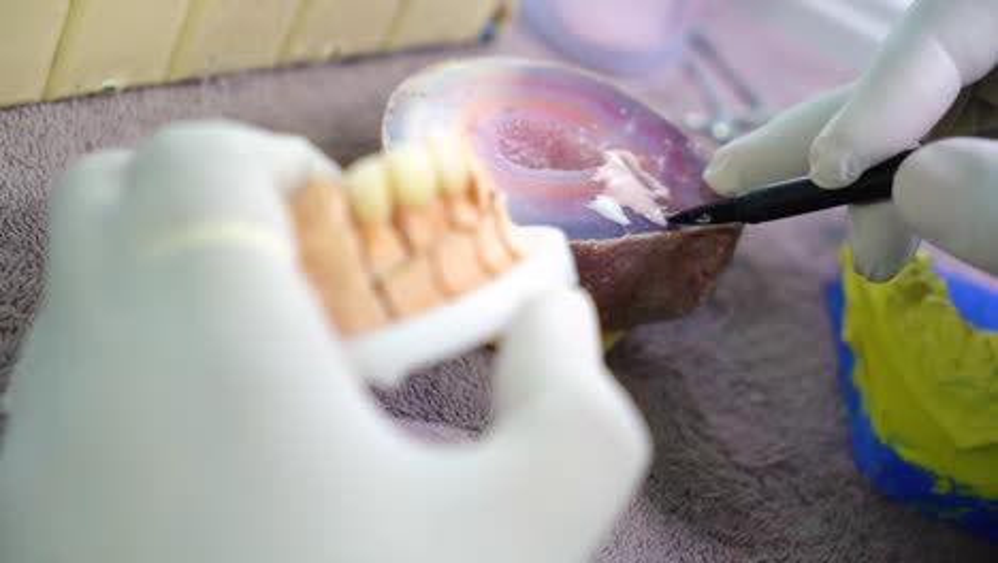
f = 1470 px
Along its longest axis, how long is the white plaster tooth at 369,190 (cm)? 1.2 centimeters
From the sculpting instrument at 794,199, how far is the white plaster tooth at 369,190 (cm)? 13.7 centimeters
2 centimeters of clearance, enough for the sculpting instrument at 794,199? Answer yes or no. Yes
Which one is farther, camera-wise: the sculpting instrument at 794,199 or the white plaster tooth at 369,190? The sculpting instrument
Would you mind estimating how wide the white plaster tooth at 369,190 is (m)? 0.008 meters
